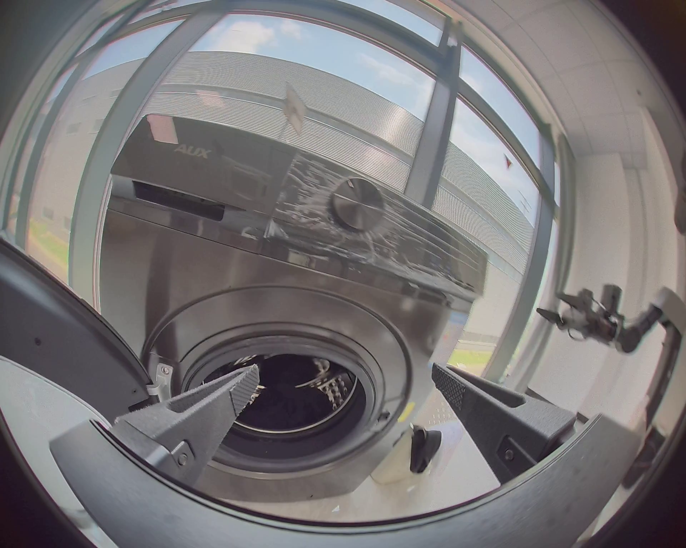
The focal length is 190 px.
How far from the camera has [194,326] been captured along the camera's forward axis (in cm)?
16.5

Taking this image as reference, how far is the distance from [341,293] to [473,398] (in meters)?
0.16

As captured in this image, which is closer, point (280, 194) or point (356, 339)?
point (280, 194)

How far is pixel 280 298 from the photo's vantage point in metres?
0.19

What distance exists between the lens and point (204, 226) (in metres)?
0.14

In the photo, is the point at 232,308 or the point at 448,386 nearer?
the point at 448,386

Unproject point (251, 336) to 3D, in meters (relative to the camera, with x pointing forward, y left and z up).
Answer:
(0.189, 0.100, -0.070)

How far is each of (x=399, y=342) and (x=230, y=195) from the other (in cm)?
26.6

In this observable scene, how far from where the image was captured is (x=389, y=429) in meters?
0.31

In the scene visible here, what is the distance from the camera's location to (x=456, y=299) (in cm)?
25.3

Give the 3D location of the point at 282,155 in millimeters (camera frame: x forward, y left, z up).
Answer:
(150, 54, 109)

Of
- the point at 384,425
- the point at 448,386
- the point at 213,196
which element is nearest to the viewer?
the point at 448,386

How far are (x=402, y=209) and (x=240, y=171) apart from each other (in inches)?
6.53

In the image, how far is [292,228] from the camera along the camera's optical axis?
6.50 inches

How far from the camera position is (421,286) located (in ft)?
0.73

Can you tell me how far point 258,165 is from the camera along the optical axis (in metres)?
0.14

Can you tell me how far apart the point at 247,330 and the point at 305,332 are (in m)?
0.07

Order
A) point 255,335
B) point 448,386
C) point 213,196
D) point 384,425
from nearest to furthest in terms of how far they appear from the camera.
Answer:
1. point 448,386
2. point 213,196
3. point 255,335
4. point 384,425

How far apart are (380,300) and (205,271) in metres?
0.19

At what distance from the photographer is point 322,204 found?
16.6cm

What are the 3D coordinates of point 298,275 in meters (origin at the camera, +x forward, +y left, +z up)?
(0.184, 0.043, -0.002)

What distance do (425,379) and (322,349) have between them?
0.21m

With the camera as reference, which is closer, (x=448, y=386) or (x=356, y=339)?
(x=448, y=386)
